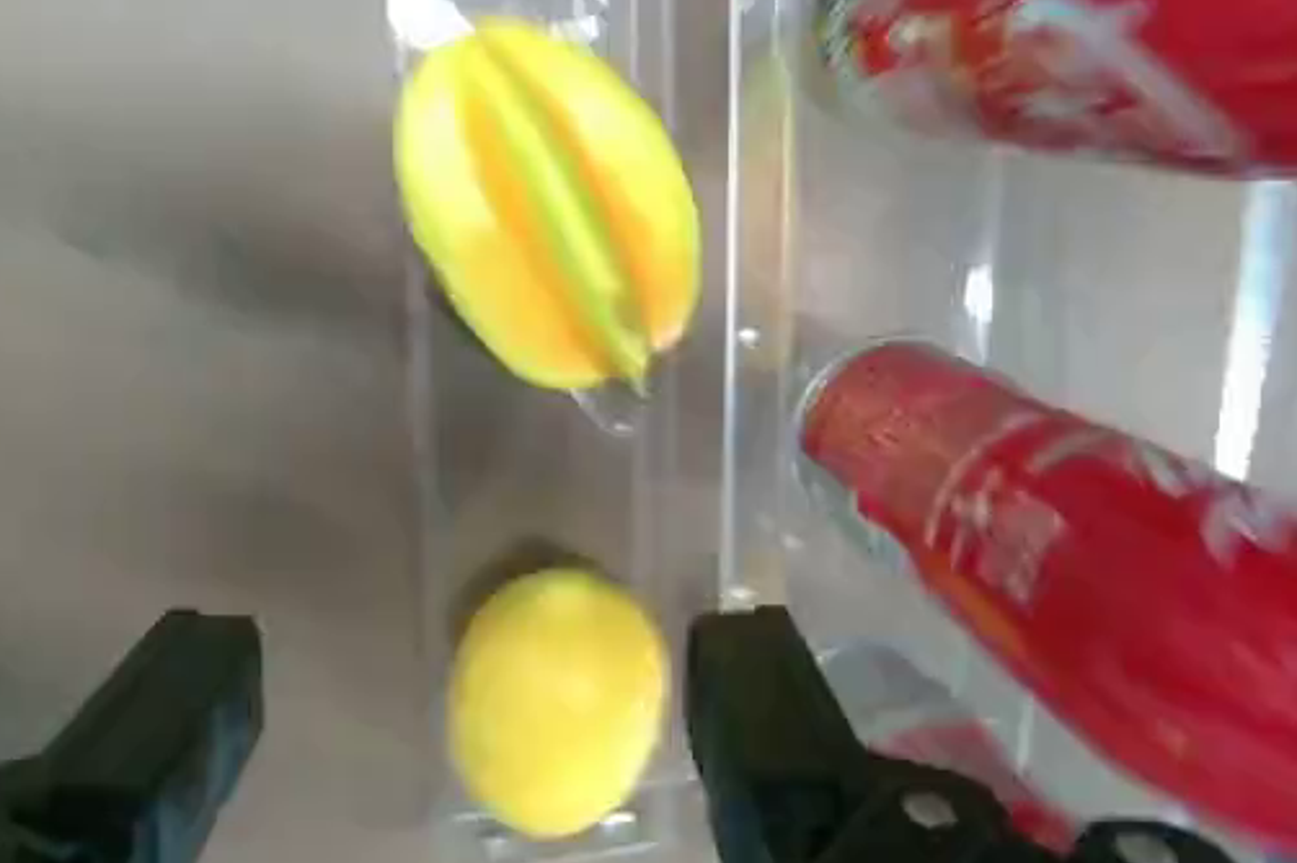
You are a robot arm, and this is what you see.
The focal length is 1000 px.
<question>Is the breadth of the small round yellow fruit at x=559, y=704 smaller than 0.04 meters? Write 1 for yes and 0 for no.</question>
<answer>0</answer>
